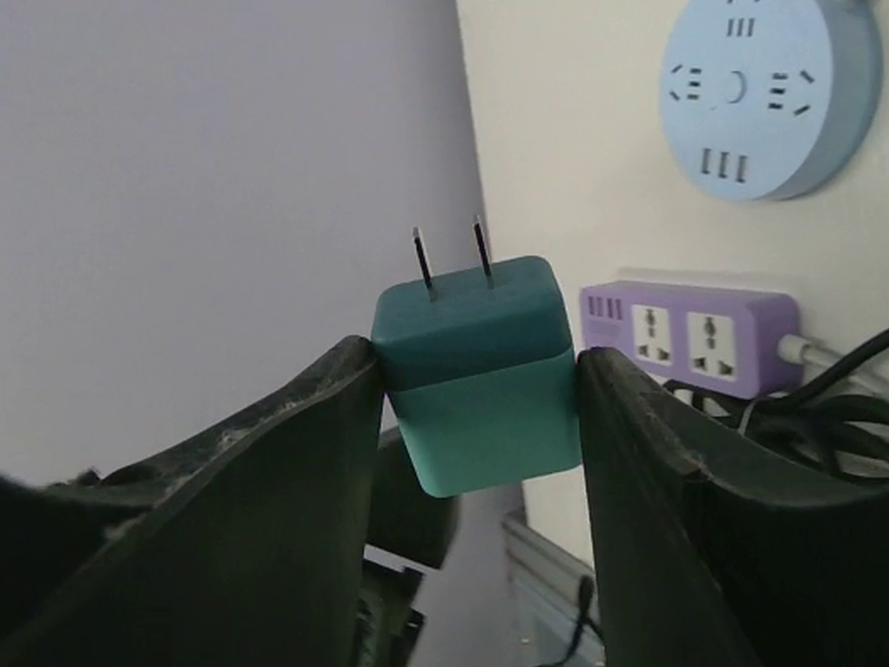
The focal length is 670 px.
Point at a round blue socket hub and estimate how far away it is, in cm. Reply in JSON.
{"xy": [771, 75], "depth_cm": 29.0}
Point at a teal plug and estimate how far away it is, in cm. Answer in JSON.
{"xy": [473, 342], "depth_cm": 13.5}
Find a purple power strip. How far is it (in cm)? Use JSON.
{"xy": [706, 337], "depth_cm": 34.8}
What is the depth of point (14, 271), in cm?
54.2
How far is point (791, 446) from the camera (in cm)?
31.7
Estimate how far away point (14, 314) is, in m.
0.541
